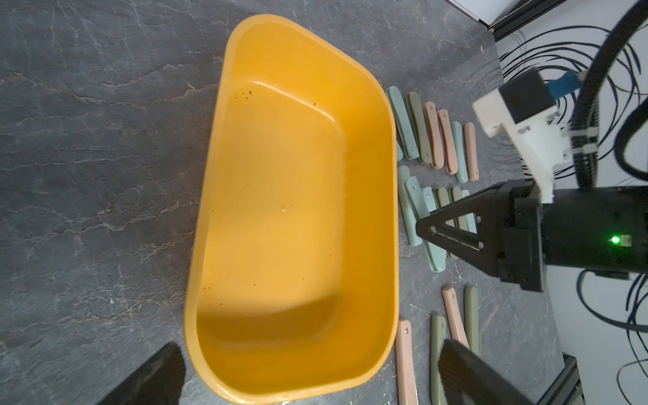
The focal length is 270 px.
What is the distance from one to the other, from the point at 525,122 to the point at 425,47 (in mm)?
316

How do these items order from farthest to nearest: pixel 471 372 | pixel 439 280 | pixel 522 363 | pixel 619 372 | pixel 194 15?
pixel 619 372
pixel 522 363
pixel 439 280
pixel 194 15
pixel 471 372

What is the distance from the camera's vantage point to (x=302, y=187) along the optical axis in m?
0.264

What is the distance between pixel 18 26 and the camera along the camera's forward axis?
6.28 inches

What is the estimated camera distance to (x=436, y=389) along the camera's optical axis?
13.12 inches

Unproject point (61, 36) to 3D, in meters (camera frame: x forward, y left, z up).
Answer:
(0.171, 0.176, 0.104)

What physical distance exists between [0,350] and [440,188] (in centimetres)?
44.2

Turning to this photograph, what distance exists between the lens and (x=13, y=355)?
13.9 cm

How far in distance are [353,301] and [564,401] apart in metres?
0.578

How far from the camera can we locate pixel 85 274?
0.161 metres

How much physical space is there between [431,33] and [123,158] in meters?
0.509

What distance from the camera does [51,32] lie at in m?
0.169

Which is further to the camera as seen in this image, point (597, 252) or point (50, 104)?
point (597, 252)

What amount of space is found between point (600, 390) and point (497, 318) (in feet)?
1.208

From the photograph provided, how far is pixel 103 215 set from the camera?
17.1 cm

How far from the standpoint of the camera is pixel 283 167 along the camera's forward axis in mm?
255

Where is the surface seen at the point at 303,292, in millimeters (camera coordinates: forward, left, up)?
(247, 20, -77)

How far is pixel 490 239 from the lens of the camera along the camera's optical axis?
23.5 centimetres

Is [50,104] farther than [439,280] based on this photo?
No

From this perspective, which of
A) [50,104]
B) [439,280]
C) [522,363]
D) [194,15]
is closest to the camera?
[50,104]

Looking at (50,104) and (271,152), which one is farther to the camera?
(271,152)

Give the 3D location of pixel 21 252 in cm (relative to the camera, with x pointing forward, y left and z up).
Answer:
(14.6, 17.4, -2.7)

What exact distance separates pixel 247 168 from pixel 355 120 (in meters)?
0.124
